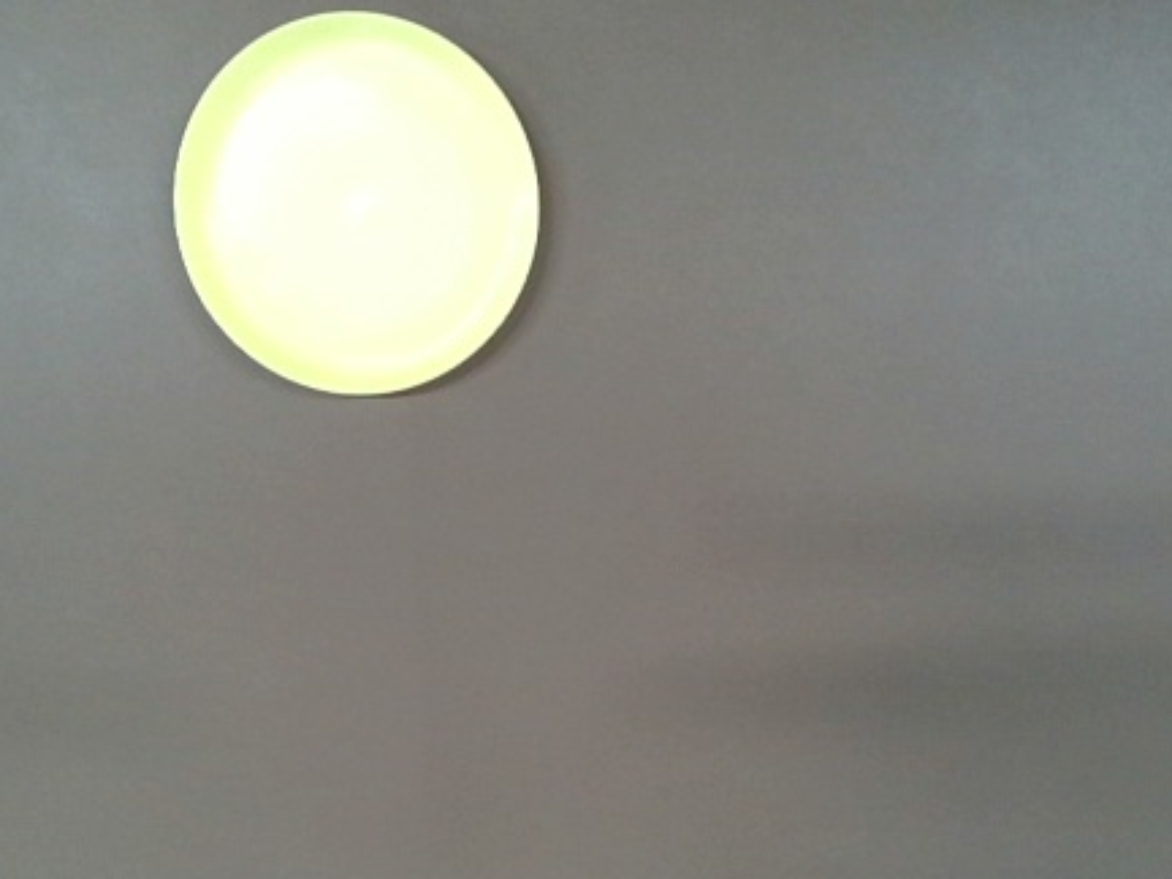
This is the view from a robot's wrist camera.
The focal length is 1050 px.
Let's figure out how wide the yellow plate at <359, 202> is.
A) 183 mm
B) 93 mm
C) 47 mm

A) 183 mm

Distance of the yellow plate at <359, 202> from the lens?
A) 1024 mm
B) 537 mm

B) 537 mm

